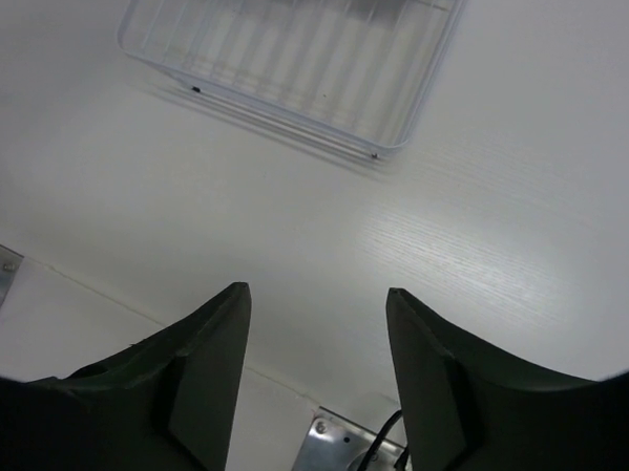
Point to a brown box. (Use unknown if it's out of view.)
unknown

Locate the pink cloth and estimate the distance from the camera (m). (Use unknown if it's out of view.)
unknown

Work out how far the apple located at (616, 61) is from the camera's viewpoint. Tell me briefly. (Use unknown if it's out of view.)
unknown

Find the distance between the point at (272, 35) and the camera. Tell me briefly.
The point at (272, 35) has a depth from the camera of 0.499 m.

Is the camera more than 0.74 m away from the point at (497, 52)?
Nope

